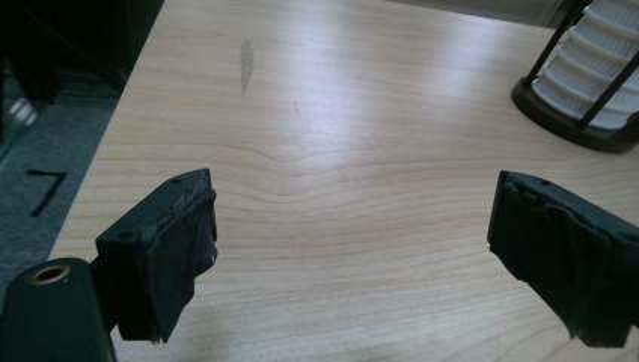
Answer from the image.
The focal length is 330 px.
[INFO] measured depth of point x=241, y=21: 0.31 m
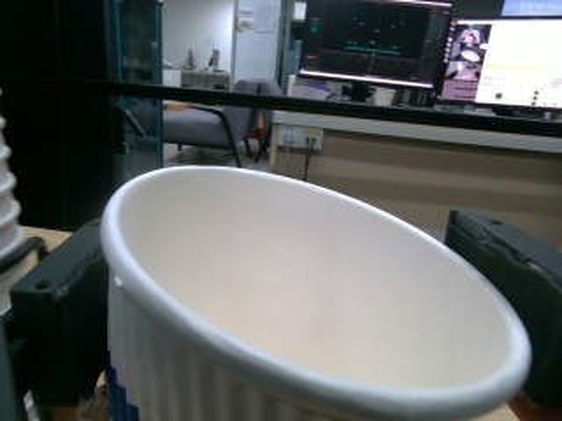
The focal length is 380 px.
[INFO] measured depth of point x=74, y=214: 1.34 m
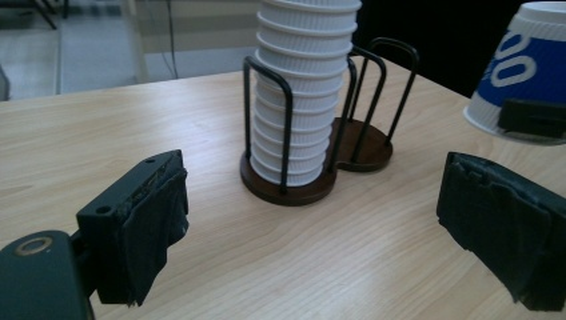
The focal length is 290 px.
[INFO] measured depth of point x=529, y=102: 0.21 m
